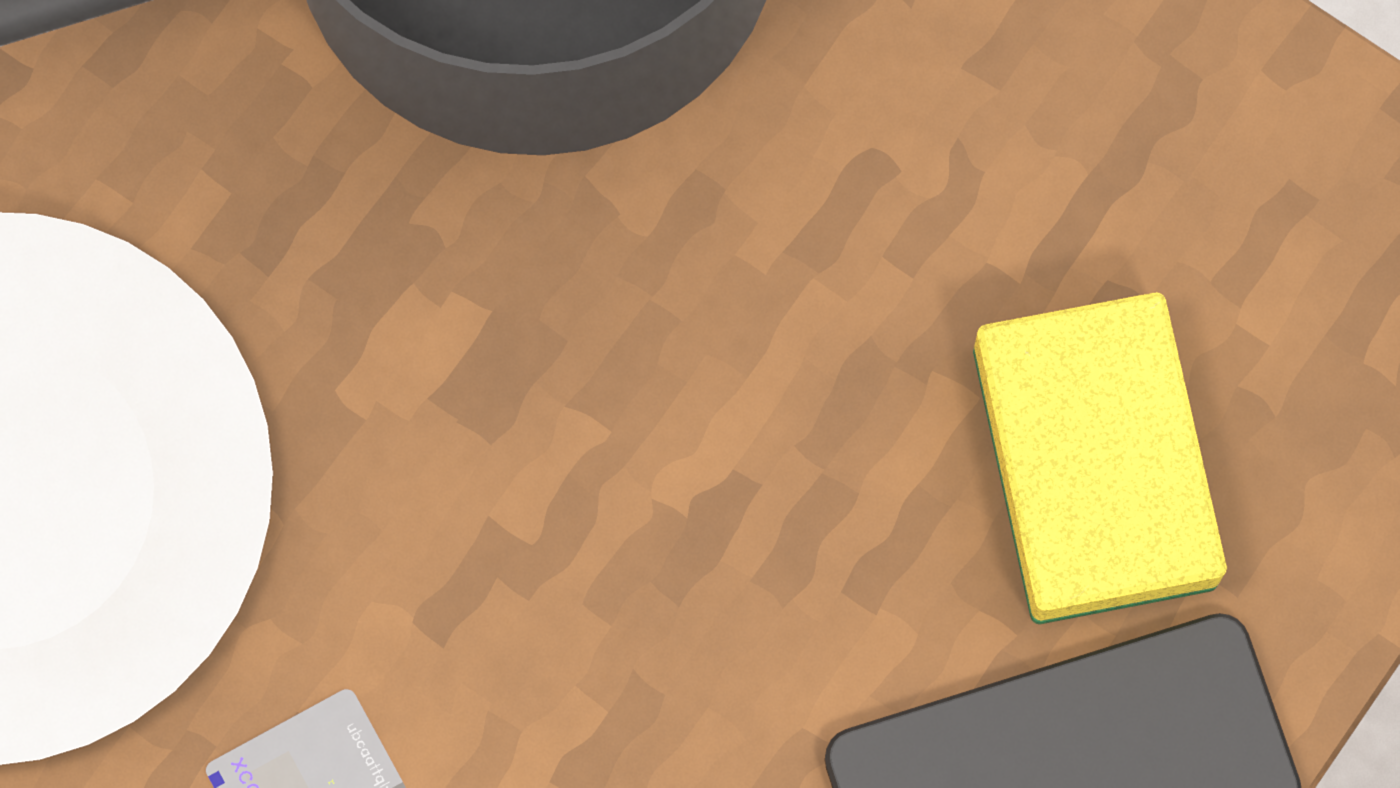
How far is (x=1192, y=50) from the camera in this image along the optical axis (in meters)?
1.461

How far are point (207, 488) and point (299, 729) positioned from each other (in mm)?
84

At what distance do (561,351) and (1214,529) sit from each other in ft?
0.729

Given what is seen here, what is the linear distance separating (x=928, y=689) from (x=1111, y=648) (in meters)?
0.061

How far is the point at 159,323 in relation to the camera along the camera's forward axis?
1425 mm

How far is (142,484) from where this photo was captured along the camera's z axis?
1.421 m

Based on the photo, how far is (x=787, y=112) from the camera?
1.456 m

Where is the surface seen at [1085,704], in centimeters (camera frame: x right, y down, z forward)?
(12.4, 10.0, 140.0)

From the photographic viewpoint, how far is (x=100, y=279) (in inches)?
56.24

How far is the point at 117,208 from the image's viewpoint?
1448 mm

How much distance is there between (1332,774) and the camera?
2246 millimetres

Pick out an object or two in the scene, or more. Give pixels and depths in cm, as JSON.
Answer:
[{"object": "sponge", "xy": [1098, 458], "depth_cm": 140.0}]

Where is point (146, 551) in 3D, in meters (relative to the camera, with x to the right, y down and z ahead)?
(-0.180, 0.051, 1.415)

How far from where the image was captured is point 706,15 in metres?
1.373

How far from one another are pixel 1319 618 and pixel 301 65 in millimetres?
385
